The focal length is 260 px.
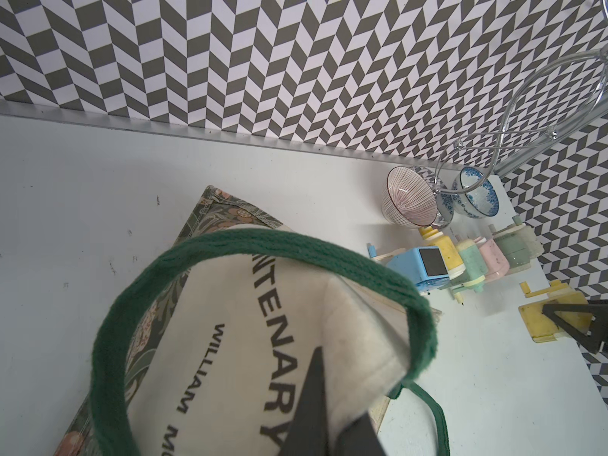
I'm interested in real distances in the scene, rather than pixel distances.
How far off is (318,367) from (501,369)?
0.596m

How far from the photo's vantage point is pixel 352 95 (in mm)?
463

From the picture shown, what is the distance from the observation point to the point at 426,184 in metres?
0.547

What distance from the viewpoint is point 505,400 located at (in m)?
0.468

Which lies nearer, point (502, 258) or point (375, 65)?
point (375, 65)

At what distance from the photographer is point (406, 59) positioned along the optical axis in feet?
1.411

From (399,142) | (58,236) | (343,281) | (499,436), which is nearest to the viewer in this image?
(343,281)

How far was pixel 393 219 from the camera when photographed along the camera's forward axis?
0.500 metres

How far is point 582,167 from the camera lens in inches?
28.55

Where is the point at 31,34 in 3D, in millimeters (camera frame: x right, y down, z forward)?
(-298, -198, 272)

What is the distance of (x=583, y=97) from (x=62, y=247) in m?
1.092

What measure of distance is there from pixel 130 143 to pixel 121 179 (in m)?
0.061

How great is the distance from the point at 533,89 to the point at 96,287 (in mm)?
878

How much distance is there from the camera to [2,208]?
0.259m

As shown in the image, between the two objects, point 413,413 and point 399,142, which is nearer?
point 413,413

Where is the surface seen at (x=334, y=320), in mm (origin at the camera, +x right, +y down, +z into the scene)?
(10, 30, 88)

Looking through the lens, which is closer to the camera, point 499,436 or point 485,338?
point 499,436

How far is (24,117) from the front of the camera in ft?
1.018

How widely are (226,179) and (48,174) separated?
0.219m

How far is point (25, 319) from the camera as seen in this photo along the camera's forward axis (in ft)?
0.760

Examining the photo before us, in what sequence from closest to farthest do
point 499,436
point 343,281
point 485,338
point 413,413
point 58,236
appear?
point 343,281
point 58,236
point 413,413
point 499,436
point 485,338

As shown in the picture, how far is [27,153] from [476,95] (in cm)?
75.7

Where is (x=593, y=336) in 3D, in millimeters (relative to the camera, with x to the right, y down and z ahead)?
(384, 135, 347)
